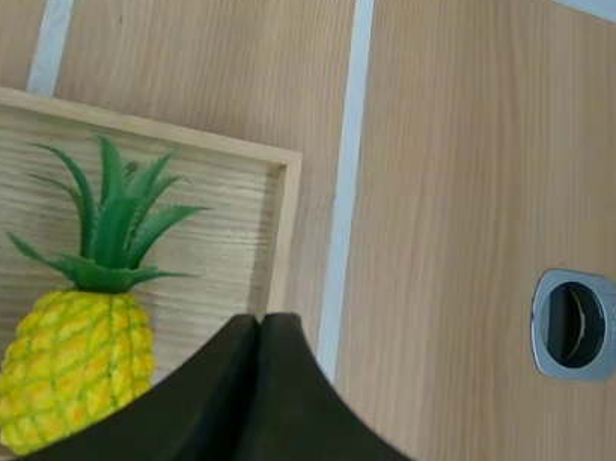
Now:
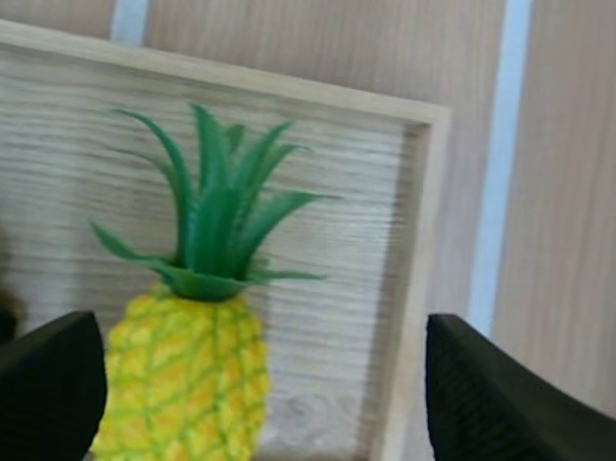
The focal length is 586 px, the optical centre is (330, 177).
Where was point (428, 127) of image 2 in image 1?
[284, 168]
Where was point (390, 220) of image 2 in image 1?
[256, 242]
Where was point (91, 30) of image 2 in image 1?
[10, 83]
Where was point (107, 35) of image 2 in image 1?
[24, 88]
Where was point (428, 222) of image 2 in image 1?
[285, 240]
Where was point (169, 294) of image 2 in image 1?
[72, 288]
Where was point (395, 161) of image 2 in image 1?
[260, 196]
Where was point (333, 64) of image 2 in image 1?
[211, 119]
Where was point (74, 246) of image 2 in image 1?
out of view
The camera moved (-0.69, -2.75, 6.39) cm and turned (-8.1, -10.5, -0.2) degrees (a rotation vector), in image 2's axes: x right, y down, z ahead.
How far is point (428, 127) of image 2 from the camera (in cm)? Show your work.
Match in image 1: (284, 168)
Lens distortion: small
With the camera's turn undone = (284, 168) rotated by (8.1, 10.5, 0.2) degrees = (392, 84)
Parallax in y = 84 - 127 = -43 px
Pixels from centre = 84 - 177 = -93 px
Depth = (focal length * move down - pixels from centre * move ahead) / parallax = (586 * (-2.75) - (-93) * 6.39) / (-43) = (-1611.5 - (-594.27)) / (-43) = -1017.23 / (-43) = 23.7 cm
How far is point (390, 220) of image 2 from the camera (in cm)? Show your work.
Match in image 1: (256, 242)
Lens distortion: small
With the camera's turn undone = (256, 242) rotated by (8.1, 10.5, 0.2) degrees = (364, 158)
Parallax in y = 158 - 220 = -62 px
Pixels from centre = 158 - 177 = -19 px
Depth = (focal length * move down - pixels from centre * move ahead) / parallax = (586 * (-2.75) - (-19) * 6.39) / (-62) = (-1611.5 - (-121.41)) / (-62) = -1490.09 / (-62) = 24.0 cm
